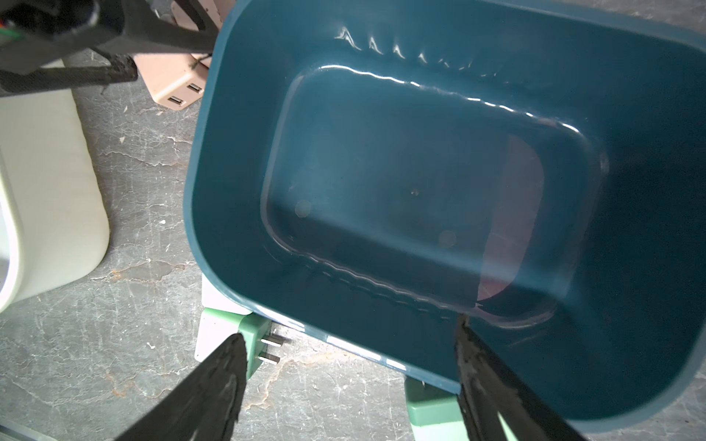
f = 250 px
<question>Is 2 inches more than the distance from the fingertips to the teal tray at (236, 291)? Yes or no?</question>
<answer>no</answer>
